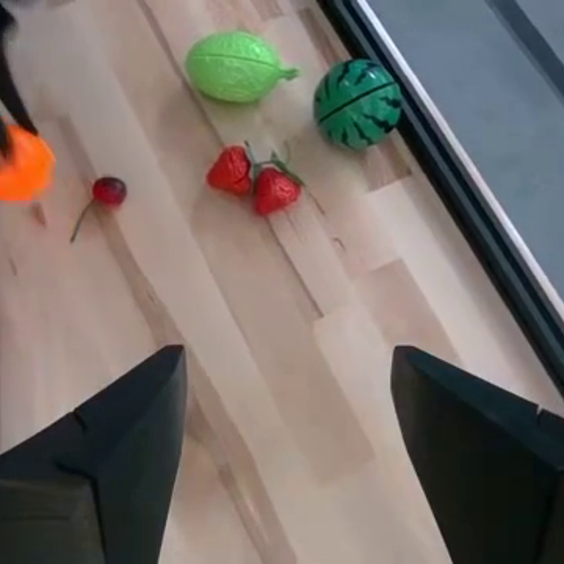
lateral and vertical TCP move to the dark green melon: 6 centimeters to the right and 5 centimeters up
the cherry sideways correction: 11 centimeters to the left
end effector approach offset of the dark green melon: 27 centimeters
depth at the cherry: 35 centimeters
